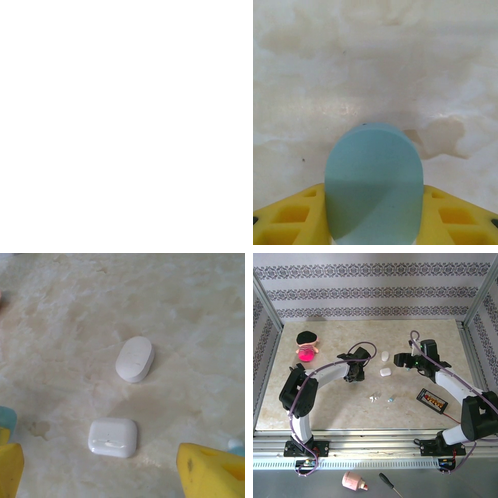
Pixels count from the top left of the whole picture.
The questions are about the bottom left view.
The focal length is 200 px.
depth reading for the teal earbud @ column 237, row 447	18.4 centimetres
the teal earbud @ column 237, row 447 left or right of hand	right
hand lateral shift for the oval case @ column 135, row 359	right by 4.5 centimetres
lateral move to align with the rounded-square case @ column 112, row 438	right by 1.5 centimetres
